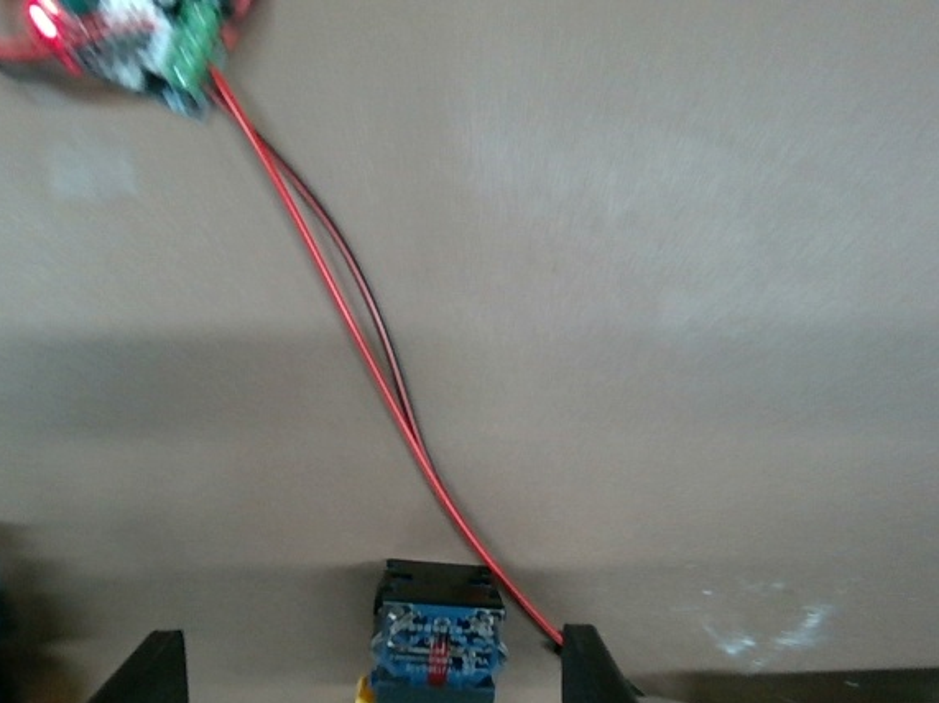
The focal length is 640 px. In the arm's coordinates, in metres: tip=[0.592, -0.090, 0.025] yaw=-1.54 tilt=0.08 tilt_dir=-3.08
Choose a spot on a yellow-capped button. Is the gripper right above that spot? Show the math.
Yellow-capped button: pixel (365, 698)
Going straight down, the gripper lands at: (379, 629)
Error right in the image: about -0.005 m
Error up in the image: about -0.025 m
Image right, in the arm's axes = (cos(yaw), sin(yaw)) = (cos(-1.54), sin(-1.54)) = (0.031, -1.000)
Image up, in the arm's axes = (-sin(yaw), cos(yaw)) = (1.000, 0.031)
Move = error right * image right + error up * image up = -0.005 * (0.031, -1.000) + (-0.025) * (1.000, 0.031) = (-0.025, 0.004) m
Target = tip + move = (0.592, -0.090) + (-0.025, 0.004) = (0.567, -0.086) m
Distance to move = sqrt((-0.025)^2 + 0.004^2) = 0.025 m
Lined up (within 0.02 m)? 0.025 >= 0.02, so no
